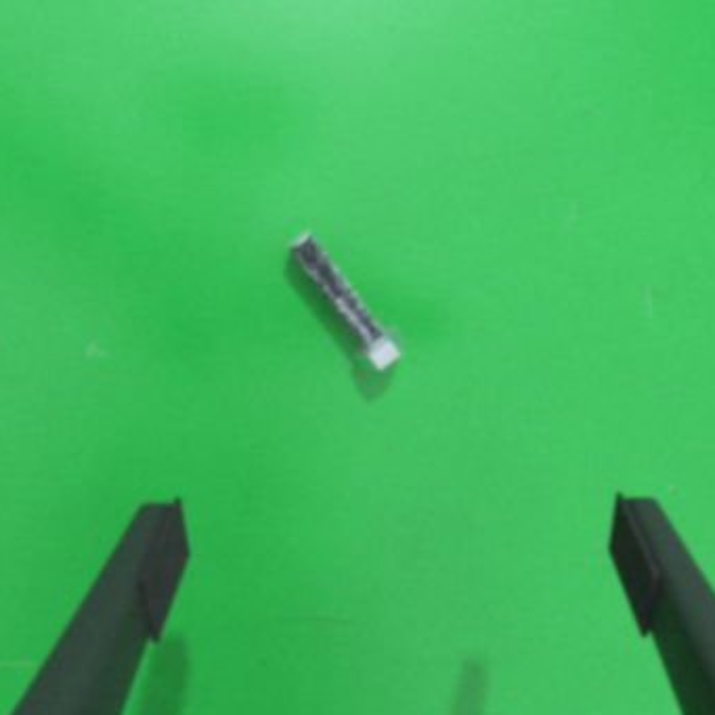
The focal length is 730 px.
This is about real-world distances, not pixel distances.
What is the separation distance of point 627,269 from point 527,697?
119mm

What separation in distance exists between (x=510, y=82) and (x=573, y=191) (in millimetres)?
28

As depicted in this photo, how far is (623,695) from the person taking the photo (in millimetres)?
204

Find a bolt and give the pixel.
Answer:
[349,307]

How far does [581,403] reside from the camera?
0.569ft

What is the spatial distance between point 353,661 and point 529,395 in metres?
0.081

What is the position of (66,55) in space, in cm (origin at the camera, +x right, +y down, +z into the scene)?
(-5.3, -5.5, 13.5)

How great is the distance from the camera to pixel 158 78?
13.8 cm

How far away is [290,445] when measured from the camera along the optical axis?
0.542ft

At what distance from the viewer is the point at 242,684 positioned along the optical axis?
18.3 centimetres

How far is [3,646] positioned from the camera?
170 millimetres

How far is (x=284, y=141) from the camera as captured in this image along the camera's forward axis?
0.145 metres

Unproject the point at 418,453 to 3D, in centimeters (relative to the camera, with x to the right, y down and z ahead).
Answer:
(1.5, 2.3, 17.1)

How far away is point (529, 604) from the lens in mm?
189

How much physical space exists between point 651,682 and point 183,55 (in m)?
0.201
